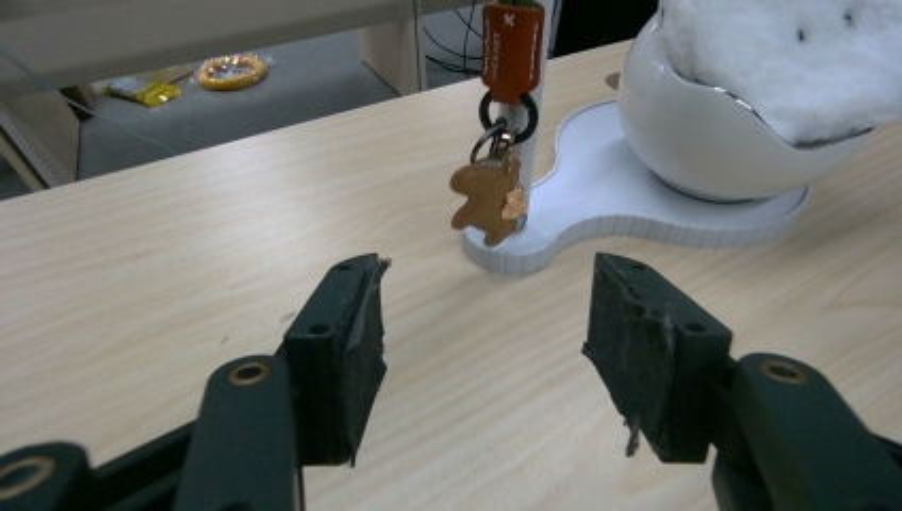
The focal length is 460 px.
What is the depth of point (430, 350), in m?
0.227
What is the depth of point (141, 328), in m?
0.236
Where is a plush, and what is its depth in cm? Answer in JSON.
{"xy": [803, 56], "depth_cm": 22.4}
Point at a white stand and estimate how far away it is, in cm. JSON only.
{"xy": [598, 196], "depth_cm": 28.4}
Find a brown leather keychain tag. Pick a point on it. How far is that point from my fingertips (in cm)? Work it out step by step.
Where the fingertips would meet: pixel (492, 282), depth ≈ 11.2 cm
Brown leather keychain tag: pixel (511, 24), depth ≈ 18.5 cm
Ahead = object depth - fingertip depth = 18.5 - 11.2 = 7.3 cm
Right of the fingertips ≈ 1.5 cm
Down from the fingertips ≈ -10.0 cm
Straight-line distance = √(ahead² + right² + down²) = √(7.3² + 1.5² + (-10.0)²) = 12.5 cm
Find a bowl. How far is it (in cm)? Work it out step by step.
Pixel: (700, 137)
Edges: (621, 77), (808, 183)
Size in the image = √((808 - 621)² + (183 - 77)²) = 215 px
Actual size ≈ 11.6 cm
Depth = focal length · actual size / size in the image = 460 · 11.6 / 215 = 24.8 cm
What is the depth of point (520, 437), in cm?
19.5
